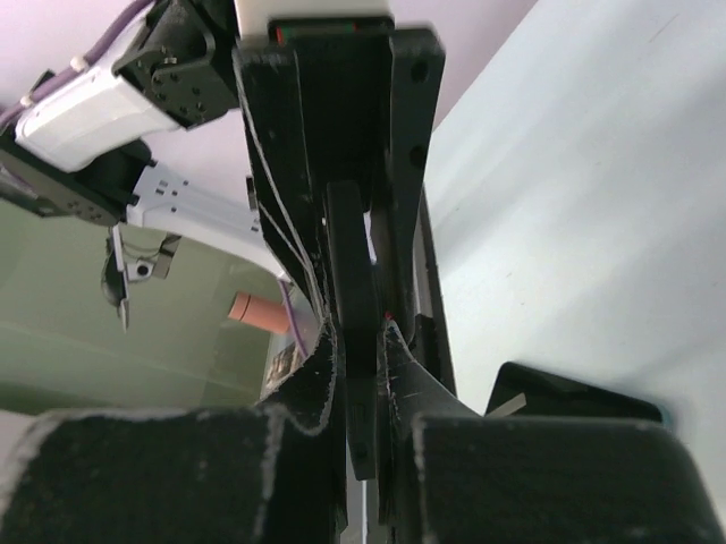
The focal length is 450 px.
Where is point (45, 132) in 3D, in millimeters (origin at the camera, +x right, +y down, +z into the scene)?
(-268, -119, 364)

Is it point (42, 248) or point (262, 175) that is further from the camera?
point (42, 248)

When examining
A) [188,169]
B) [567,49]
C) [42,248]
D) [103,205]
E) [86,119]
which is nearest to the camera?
[86,119]

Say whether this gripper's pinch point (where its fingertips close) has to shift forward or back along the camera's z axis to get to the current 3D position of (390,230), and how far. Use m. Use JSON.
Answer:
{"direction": "forward", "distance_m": 0.042}

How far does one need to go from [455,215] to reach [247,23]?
1.402 ft

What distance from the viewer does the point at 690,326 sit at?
266mm

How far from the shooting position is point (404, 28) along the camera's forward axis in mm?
171

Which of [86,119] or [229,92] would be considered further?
[86,119]

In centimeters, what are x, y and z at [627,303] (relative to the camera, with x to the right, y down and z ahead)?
(18.2, 2.0, 30.7)

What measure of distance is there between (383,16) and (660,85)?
0.964 feet

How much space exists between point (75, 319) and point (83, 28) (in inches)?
45.61

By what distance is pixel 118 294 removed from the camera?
76.6 centimetres

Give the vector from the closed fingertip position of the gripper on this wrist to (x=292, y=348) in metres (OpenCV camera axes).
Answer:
(-0.155, 0.134, 0.762)

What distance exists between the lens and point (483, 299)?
44.9cm

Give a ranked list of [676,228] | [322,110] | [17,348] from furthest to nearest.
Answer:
1. [17,348]
2. [676,228]
3. [322,110]

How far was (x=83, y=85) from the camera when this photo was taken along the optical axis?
12.67 inches

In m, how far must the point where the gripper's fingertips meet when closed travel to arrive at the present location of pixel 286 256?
0.082

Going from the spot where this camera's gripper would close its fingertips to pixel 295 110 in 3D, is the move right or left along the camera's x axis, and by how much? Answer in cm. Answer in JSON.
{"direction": "left", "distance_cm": 2.6}

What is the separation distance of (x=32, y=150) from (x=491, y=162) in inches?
18.37

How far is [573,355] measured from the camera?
331 millimetres

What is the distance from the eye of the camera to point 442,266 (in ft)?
1.777

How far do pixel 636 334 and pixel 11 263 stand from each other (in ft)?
5.512

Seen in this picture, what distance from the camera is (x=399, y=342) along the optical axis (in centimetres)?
11.7

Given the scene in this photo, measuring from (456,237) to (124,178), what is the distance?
0.372 meters

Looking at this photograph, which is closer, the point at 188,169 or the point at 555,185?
the point at 555,185

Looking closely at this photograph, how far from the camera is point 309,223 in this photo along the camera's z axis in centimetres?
18.4

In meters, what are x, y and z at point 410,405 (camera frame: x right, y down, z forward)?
(0.007, 0.023, 0.077)
